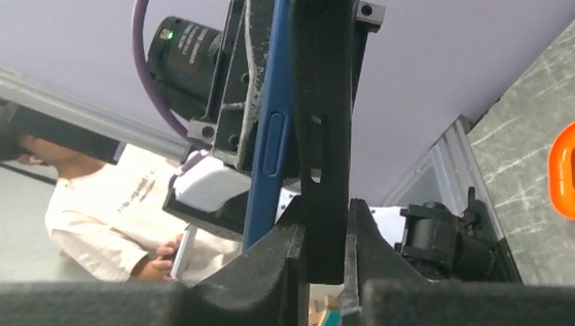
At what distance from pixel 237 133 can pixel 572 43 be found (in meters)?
0.594

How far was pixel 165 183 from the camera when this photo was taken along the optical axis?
1.427 meters

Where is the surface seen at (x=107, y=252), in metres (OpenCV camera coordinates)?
(-0.476, 0.239, 1.279)

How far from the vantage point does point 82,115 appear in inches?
31.85

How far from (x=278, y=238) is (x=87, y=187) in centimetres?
134.9

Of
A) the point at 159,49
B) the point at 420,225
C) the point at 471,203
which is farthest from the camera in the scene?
the point at 471,203

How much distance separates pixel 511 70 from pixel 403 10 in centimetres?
22.2

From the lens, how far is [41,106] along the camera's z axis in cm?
80.1

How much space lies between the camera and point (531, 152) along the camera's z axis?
595mm

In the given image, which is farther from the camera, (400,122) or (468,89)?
(400,122)

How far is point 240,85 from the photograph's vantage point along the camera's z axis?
0.217 m

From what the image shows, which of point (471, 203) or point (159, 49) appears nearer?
point (159, 49)

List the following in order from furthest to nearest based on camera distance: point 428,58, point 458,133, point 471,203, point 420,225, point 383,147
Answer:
point 383,147
point 458,133
point 428,58
point 471,203
point 420,225

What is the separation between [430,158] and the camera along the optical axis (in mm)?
827

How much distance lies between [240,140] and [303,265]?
106mm

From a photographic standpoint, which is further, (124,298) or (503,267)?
(503,267)

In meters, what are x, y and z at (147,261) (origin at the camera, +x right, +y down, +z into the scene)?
(-0.373, 0.267, 1.282)

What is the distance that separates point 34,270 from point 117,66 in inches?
98.23

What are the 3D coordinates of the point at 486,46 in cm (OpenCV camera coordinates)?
(32.5, -19.1, 68.9)

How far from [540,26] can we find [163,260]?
1.047 m

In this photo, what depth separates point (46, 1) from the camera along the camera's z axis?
2.317 ft

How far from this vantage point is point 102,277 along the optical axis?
131.2 centimetres

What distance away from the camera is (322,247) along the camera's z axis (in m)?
0.123
